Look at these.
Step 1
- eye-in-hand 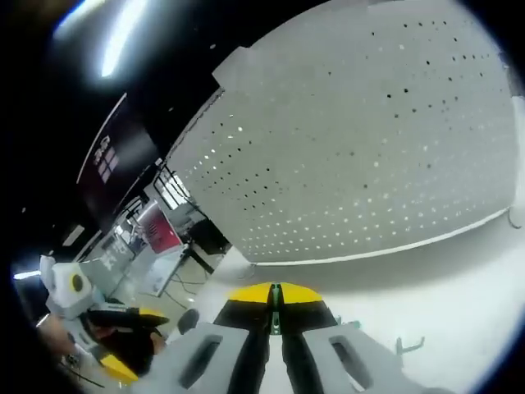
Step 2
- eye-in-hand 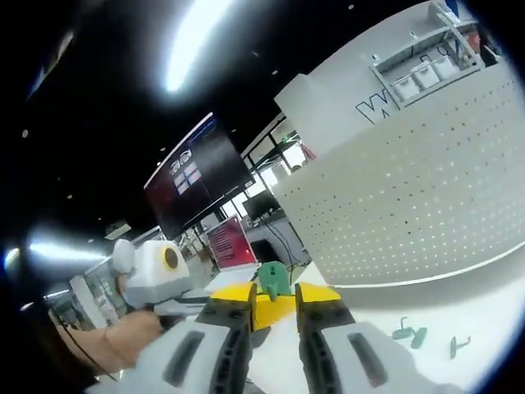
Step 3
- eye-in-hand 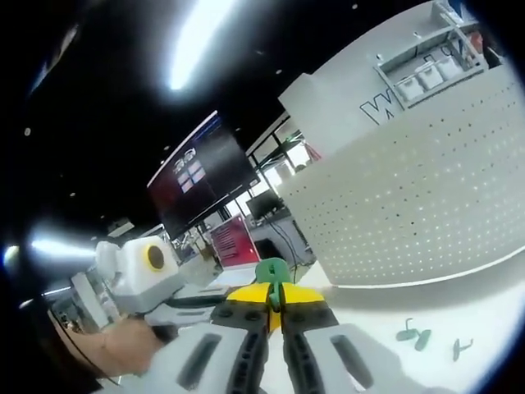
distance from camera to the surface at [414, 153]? About 21.1 centimetres from the camera.
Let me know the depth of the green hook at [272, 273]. 12.4 centimetres.
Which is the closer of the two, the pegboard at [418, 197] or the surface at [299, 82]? The pegboard at [418, 197], it seems.
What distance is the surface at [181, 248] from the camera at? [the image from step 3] The camera is 462.7 centimetres from the surface at [181, 248].
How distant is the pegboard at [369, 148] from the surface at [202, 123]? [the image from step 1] My estimate is 26.7 centimetres.
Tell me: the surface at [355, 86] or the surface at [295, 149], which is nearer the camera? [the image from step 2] The surface at [355, 86] is nearer.
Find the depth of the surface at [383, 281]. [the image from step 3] It's about 35.0 centimetres away.
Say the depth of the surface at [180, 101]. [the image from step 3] Estimated at 184.8 centimetres.
